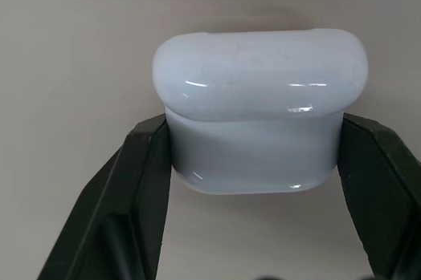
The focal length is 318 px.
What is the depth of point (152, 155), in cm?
7.4
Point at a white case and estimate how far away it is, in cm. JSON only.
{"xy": [257, 109], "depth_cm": 7.7}
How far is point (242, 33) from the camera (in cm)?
8.2
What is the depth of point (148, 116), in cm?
9.8
